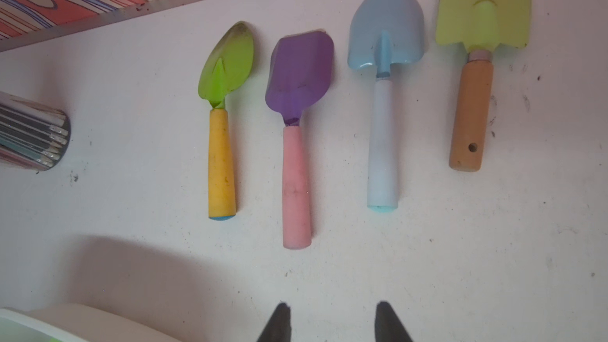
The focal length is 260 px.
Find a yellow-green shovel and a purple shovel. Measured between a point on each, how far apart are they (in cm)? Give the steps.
Yellow-green shovel: at (225, 73), depth: about 27.0 cm
Purple shovel: at (303, 53), depth: about 25.9 cm
Offset in the image plane: about 8.3 cm
Depth offset = 27.0 - 25.9 = 1.1 cm
Total distance = sqrt(offset in the image plane^2 + depth offset^2) = sqrt(8.3^2 + 1.1^2) = 8.4 cm
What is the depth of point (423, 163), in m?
0.23
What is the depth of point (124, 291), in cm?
29.5
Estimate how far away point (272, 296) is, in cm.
24.7
